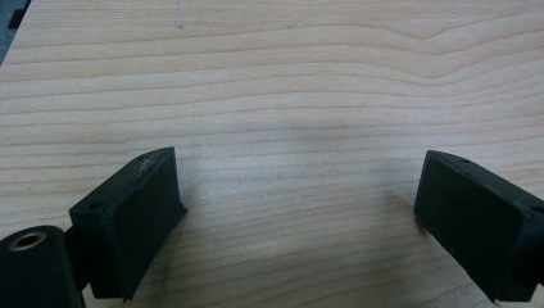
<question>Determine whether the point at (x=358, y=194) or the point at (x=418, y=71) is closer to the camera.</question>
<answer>The point at (x=358, y=194).</answer>
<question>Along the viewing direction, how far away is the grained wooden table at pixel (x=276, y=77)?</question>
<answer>12.4 centimeters.</answer>
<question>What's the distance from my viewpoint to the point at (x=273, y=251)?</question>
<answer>9.2 centimeters.</answer>
